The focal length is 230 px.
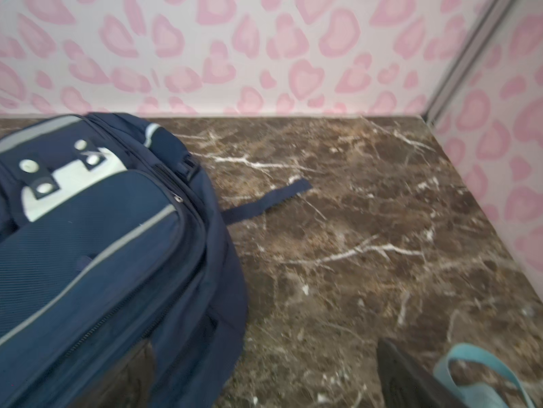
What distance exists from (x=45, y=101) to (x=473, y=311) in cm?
83.2

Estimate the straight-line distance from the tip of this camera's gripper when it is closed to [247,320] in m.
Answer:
0.191

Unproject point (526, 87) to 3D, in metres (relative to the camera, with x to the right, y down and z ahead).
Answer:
(0.398, -0.171, 0.371)

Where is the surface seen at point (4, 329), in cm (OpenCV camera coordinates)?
(-23.0, 10.0, 18.8)

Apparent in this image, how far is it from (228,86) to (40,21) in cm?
32.7

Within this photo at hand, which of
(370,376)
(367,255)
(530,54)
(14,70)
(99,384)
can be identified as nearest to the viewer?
(99,384)

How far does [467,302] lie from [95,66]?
27.84 inches

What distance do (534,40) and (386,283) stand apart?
41.4 centimetres

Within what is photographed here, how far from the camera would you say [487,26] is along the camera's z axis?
398mm

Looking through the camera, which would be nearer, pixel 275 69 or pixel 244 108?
pixel 275 69

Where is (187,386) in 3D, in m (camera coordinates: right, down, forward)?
(-0.073, 0.148, 0.195)

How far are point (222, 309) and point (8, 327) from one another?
7.14 inches

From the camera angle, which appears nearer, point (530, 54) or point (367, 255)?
point (367, 255)

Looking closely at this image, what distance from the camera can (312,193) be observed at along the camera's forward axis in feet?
1.239

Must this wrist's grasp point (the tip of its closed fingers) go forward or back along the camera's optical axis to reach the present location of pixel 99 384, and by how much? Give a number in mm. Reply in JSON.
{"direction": "back", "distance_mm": 30}

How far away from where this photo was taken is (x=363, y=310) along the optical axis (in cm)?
28.0

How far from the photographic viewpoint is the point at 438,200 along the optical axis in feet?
1.248

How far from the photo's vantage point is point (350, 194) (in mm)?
379

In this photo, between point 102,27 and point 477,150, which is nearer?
point 102,27

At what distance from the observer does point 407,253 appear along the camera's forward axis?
325mm

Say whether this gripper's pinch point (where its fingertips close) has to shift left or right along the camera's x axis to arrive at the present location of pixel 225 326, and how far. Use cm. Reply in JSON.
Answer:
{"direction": "left", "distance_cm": 4.1}

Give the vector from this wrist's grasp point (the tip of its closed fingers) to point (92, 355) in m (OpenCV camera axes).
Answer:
(-0.129, 0.054, 0.071)

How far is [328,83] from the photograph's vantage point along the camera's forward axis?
1.587ft

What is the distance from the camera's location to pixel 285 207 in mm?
360

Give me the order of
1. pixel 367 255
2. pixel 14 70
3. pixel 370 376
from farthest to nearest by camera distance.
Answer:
pixel 14 70 > pixel 367 255 > pixel 370 376

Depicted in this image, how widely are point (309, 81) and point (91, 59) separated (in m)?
0.427

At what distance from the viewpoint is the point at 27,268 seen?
21.3 cm
